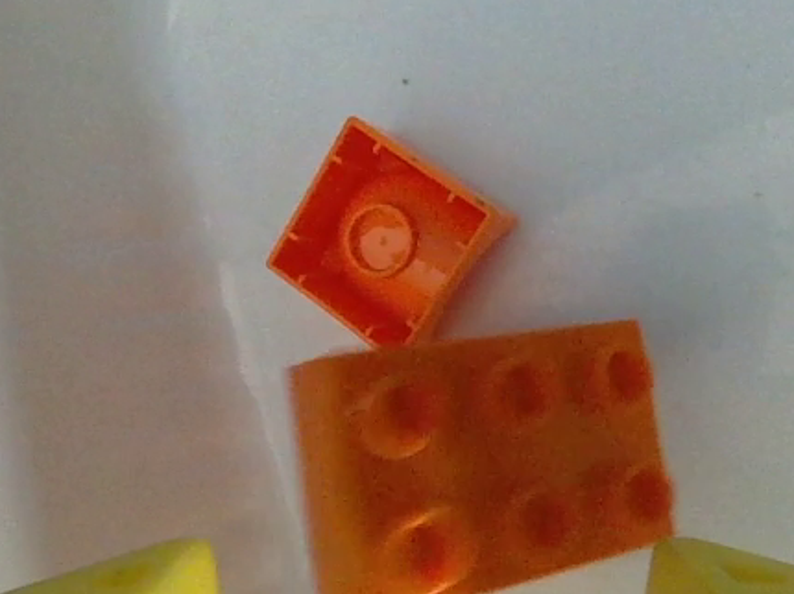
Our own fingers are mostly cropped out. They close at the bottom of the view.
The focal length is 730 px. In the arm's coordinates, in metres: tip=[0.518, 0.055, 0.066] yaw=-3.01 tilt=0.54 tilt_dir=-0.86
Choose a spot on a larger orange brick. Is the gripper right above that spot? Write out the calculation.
Larger orange brick: pixel (482, 467)
Spot straight below the gripper: (449, 552)
Offset right in the image: about 0.003 m
Offset up in the image: about 0.011 m
Image right, in the arm's axes = (cos(yaw), sin(yaw)) = (cos(-3.01), sin(-3.01)) = (-0.991, -0.131)
Image up, in the arm's axes = (-sin(yaw), cos(yaw)) = (0.131, -0.991)
Move = offset right * image right + offset up * image up = 0.003 * (-0.991, -0.131) + 0.011 * (0.131, -0.991) = (-0.002, -0.011) m
Goal = tip + move = (0.518, 0.055) + (-0.002, -0.011) = (0.516, 0.044) m
Length of the move = sqrt((-0.002)^2 + (-0.011)^2) = 0.011 m
Lined up (within 0.02 m)? 0.011 < 0.02, so yes
